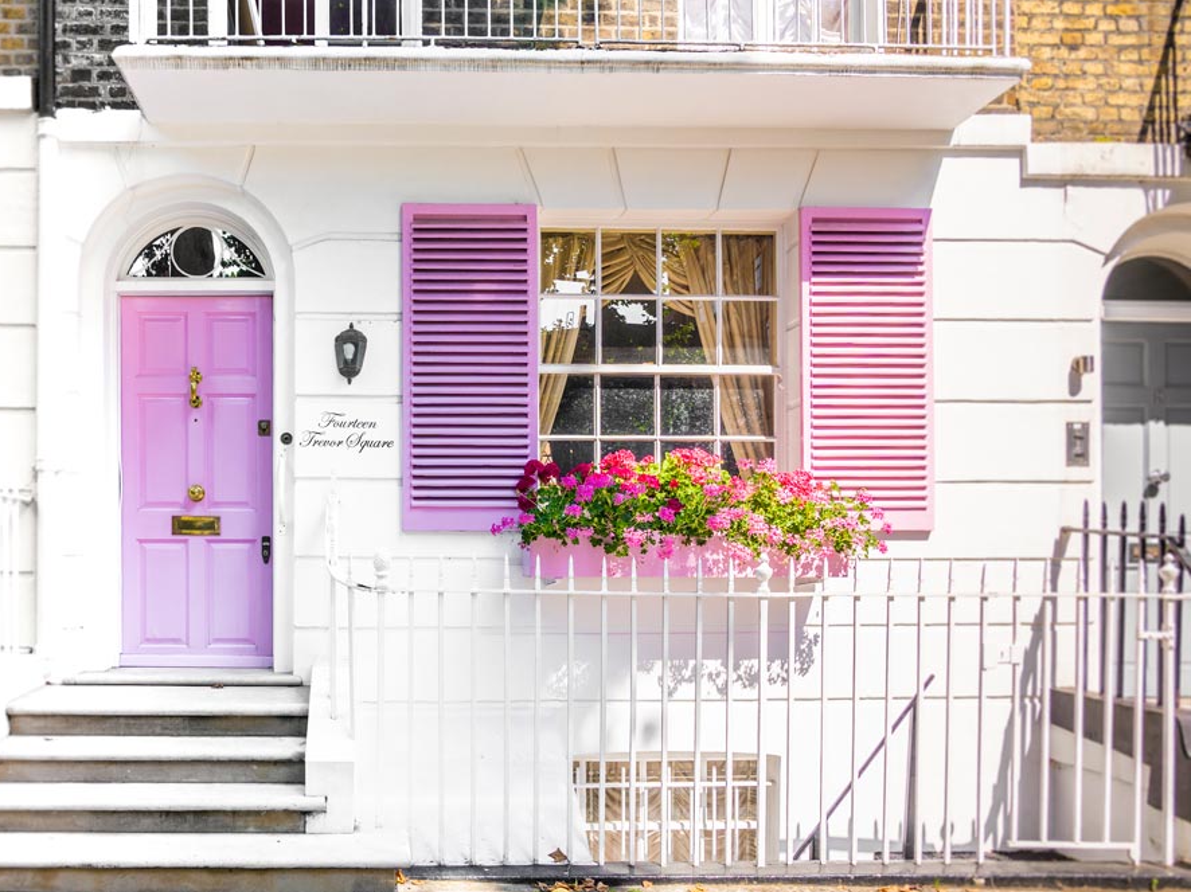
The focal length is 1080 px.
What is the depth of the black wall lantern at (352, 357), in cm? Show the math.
Endpoints: (354, 324), (347, 383)
Physical size ≈ 33.7 cm
Size in the image = sqrt((354 - 347)^2 + (383 - 324)^2) = 59 px
Distance = focal length * physical size / size in the image = 1080 * 33.7 / 59 = 616.9 cm
